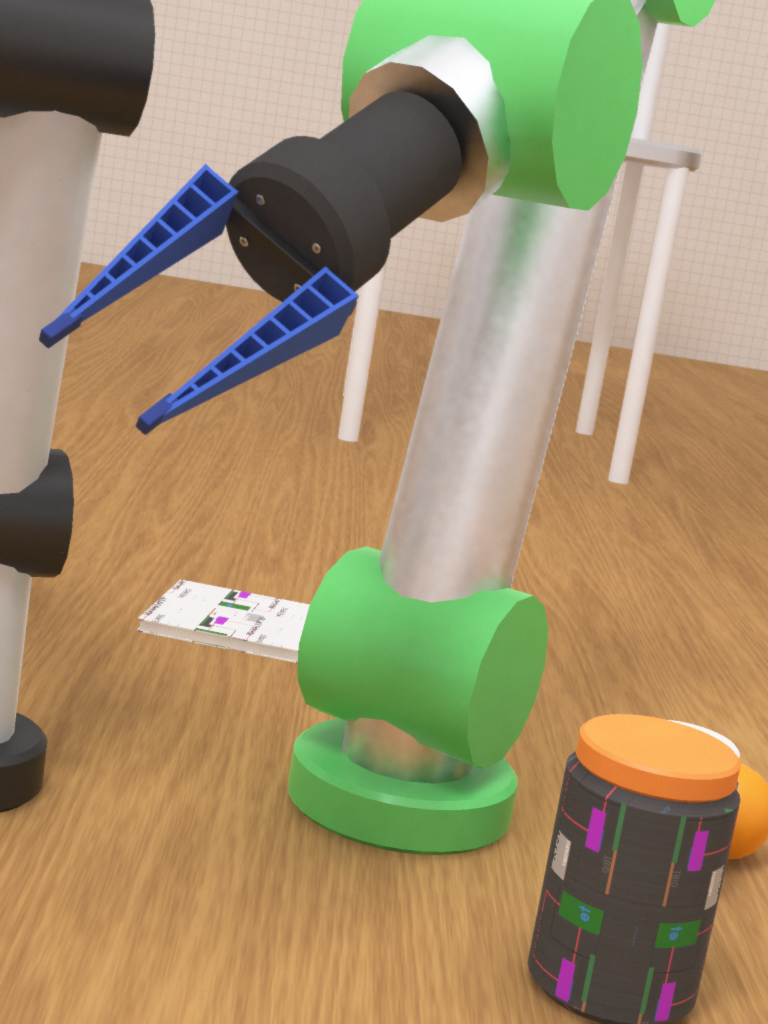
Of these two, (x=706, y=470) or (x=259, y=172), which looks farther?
(x=706, y=470)

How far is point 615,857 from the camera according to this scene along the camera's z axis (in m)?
0.81

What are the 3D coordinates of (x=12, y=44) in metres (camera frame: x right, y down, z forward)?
(-0.180, -0.227, 0.800)

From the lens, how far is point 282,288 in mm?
765

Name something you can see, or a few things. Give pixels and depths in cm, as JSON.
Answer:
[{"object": "jar", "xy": [635, 870], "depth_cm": 80.3}]

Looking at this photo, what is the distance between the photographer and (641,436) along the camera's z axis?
272.2 cm

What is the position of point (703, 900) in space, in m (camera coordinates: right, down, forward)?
(0.158, 0.192, 0.817)

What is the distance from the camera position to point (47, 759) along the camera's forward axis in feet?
3.41

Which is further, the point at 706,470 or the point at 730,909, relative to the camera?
the point at 706,470

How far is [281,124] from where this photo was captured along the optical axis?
3.94 m

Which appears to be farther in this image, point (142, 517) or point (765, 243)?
point (765, 243)

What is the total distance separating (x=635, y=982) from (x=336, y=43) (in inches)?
132.52

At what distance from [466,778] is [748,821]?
177 mm

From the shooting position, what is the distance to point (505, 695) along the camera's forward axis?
1.00 metres

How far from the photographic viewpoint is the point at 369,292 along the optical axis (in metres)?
2.22

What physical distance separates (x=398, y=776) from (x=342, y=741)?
6.1 centimetres

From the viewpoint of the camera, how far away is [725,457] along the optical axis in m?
2.65

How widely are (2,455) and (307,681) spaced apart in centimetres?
23.9
